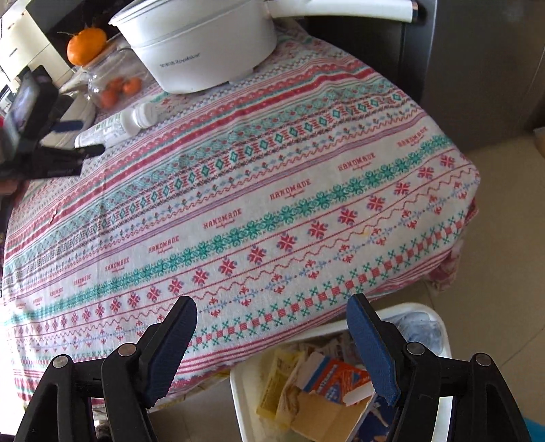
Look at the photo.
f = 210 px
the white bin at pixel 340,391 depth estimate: 28.6 cm
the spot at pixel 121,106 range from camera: 38.5 cm
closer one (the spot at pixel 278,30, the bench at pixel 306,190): The bench at pixel 306,190
